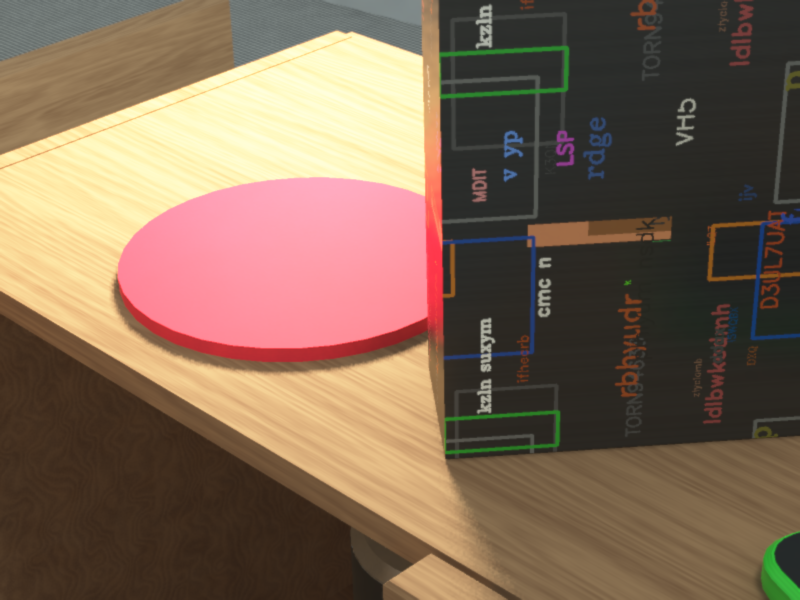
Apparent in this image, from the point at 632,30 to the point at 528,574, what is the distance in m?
0.11

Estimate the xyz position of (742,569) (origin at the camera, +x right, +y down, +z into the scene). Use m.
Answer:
(0.069, 0.054, 0.351)

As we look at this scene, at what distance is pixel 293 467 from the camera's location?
0.39m

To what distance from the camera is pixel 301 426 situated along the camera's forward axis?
40.0 cm

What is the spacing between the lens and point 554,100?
0.35 m

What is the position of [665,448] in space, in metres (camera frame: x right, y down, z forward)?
(0.059, 0.033, 0.389)

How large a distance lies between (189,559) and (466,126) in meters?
0.34

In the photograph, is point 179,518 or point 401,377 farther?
point 179,518

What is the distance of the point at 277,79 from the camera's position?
0.58 m

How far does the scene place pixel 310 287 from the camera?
1.474 feet

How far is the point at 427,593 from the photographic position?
34.7 centimetres

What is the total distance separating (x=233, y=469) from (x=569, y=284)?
12.00 inches

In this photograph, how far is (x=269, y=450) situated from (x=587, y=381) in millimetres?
73

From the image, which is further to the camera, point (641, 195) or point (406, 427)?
point (406, 427)

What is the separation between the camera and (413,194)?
0.49m

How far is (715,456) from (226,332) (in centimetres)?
12.4

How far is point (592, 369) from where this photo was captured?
37.8 cm

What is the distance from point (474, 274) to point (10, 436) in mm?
251

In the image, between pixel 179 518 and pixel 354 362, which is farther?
pixel 179 518

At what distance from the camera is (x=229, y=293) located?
0.45m

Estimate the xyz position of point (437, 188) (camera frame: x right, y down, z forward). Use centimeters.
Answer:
(0.8, -2.3, 36.2)

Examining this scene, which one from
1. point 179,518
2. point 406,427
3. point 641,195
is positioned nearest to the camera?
point 641,195

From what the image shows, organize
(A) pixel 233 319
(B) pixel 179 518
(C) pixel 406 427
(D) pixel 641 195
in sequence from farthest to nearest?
(B) pixel 179 518
(A) pixel 233 319
(C) pixel 406 427
(D) pixel 641 195
